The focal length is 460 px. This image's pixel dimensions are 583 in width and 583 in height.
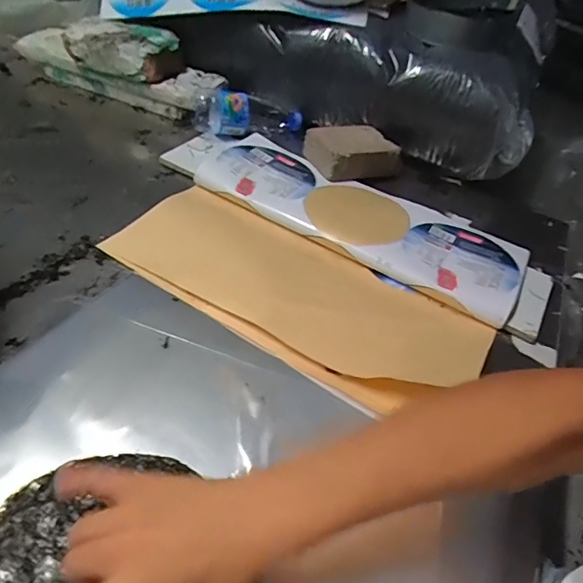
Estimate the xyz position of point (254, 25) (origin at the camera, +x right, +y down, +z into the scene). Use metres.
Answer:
(-0.069, -0.497, 0.851)

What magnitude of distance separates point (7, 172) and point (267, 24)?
1.705ft

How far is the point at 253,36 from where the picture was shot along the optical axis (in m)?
0.862

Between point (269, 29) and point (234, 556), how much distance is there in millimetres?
864

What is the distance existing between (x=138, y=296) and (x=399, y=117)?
0.641 metres

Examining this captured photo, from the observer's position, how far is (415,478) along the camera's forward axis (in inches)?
11.03

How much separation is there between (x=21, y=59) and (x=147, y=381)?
90.1cm

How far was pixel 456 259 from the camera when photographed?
643 mm

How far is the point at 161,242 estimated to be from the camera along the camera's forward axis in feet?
1.984

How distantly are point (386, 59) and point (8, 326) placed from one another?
2.561ft

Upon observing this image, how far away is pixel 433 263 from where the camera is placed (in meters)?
0.626

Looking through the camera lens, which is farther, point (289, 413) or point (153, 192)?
point (153, 192)

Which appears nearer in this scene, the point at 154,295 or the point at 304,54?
the point at 154,295

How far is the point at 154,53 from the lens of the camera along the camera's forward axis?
826 mm

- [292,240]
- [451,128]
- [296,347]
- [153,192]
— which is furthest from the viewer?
[451,128]

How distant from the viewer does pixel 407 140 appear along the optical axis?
2.850ft

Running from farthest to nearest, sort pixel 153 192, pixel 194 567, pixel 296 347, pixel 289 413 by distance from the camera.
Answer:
pixel 153 192
pixel 296 347
pixel 289 413
pixel 194 567

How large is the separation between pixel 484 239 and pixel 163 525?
0.604 m

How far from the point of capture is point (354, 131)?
0.834 metres

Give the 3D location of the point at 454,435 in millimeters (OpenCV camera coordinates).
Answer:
(102, 91, 287)

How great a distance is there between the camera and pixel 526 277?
0.637 meters

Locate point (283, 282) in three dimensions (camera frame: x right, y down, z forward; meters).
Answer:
(-0.010, -0.012, 0.563)
